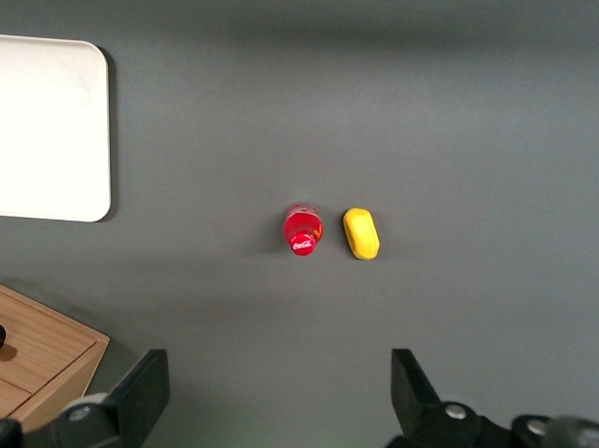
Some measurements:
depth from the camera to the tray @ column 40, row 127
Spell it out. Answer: fifty-seven centimetres
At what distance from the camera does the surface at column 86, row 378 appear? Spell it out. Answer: sixty-one centimetres
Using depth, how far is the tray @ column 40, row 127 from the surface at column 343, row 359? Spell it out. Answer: sixty-one centimetres
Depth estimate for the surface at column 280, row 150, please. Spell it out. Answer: fifty-eight centimetres
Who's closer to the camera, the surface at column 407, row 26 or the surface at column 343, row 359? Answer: the surface at column 407, row 26
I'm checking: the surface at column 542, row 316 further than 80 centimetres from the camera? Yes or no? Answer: no
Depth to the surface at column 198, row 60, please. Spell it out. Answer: fifty-six centimetres
